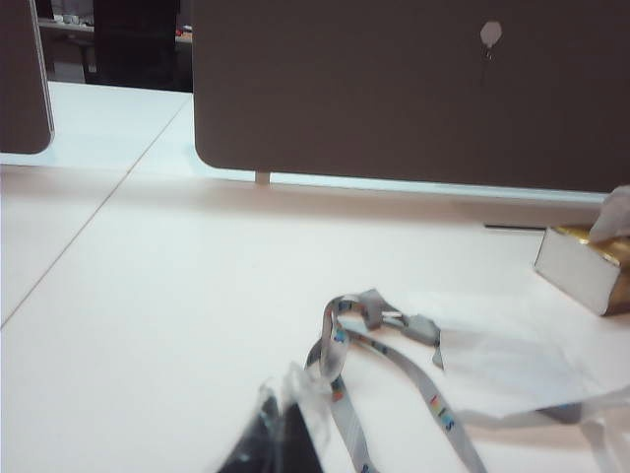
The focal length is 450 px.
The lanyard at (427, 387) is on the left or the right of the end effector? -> Right
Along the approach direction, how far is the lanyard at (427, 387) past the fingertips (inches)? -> 6.6 inches
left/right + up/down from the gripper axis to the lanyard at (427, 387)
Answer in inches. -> Right by 3.3 inches and down by 6.9 inches
